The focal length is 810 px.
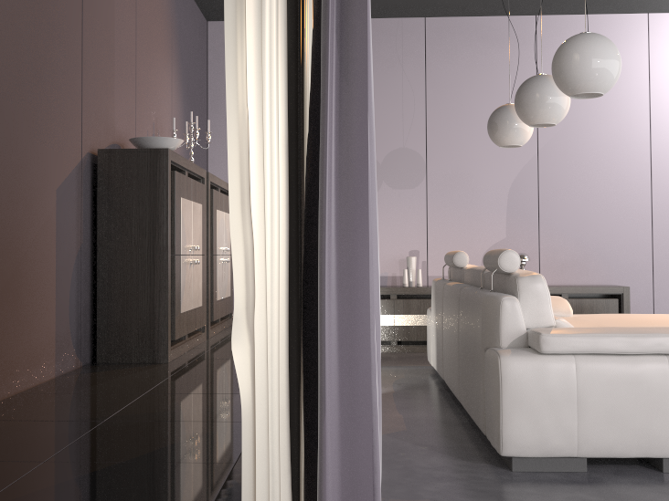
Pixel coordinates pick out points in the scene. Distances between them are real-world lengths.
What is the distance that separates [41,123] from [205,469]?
1.97m

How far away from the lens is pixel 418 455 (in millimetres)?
3390

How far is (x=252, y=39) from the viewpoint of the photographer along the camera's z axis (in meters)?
1.25

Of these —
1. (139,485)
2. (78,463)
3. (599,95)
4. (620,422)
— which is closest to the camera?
(139,485)

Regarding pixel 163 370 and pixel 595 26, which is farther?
pixel 595 26

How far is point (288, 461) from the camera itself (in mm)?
1591

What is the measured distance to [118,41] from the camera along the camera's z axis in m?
4.53

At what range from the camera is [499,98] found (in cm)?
734

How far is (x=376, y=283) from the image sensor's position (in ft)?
5.87

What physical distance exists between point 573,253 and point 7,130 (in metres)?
5.47

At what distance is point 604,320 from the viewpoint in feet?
16.9

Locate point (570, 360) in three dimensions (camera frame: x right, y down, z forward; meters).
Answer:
(0.90, 0.42, 3.12)

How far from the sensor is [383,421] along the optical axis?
13.4ft

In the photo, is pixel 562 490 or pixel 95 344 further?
pixel 95 344

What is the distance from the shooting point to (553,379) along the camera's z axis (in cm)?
311

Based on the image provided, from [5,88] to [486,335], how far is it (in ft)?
7.06

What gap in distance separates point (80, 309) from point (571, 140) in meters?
4.96

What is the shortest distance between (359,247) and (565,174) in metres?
6.10

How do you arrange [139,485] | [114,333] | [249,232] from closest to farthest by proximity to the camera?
[249,232] → [139,485] → [114,333]

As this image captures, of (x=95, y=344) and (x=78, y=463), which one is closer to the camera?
(x=78, y=463)

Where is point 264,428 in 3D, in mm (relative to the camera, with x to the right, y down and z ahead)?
(-108, 273, 1248)

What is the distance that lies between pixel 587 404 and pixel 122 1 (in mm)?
3337

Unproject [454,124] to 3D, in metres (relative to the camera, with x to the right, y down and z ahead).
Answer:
(1.09, -1.14, 7.34)
